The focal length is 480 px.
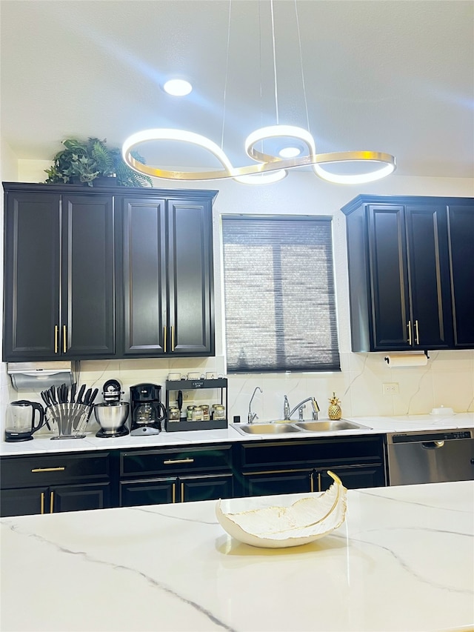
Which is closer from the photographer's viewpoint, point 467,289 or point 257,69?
point 257,69

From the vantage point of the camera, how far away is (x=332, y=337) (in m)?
3.78

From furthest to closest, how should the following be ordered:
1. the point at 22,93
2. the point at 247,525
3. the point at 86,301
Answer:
1. the point at 86,301
2. the point at 22,93
3. the point at 247,525

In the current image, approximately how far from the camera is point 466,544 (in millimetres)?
1188

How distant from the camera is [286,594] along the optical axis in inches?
37.9

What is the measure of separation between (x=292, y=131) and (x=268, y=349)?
7.91ft

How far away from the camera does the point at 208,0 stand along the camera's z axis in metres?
2.01

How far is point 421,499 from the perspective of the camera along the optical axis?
1557mm

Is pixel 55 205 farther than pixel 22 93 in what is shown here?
Yes

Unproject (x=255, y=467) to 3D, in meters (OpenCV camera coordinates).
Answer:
(0.11, 0.92, 2.91)

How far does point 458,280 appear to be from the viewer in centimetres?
356

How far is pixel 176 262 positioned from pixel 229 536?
2210mm

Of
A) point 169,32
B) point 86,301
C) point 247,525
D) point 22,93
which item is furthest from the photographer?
point 86,301

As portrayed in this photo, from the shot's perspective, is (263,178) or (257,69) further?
(257,69)

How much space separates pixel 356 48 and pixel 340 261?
1754mm

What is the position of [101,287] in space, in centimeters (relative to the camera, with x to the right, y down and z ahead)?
(-89, -18, 311)

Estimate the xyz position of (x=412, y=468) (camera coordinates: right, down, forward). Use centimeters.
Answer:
(113, 99, 308)

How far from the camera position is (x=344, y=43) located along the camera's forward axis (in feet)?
7.60

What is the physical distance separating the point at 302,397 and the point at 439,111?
2.16m

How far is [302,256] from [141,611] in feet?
10.4

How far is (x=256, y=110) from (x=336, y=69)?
0.54m

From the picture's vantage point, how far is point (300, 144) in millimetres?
3160

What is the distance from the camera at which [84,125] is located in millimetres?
2969
